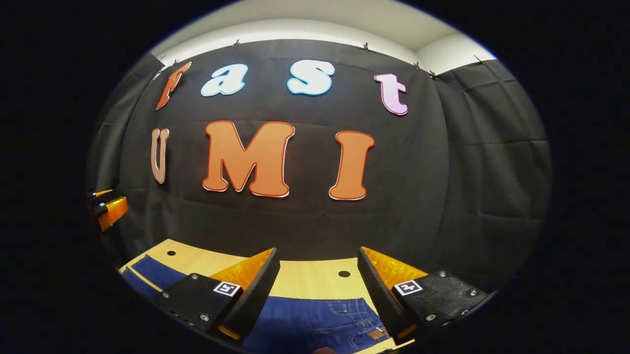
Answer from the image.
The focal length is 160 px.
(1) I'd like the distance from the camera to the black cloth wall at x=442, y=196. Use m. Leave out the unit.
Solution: 0.572
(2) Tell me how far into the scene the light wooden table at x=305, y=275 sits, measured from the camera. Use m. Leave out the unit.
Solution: 0.549
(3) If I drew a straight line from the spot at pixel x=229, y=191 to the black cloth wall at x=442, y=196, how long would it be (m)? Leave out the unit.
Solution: 0.947
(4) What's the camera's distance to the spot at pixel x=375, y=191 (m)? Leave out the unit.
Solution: 0.653
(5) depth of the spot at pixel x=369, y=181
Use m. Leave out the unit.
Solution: 0.636
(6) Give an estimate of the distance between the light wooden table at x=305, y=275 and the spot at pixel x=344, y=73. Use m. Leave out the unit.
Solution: 1.020
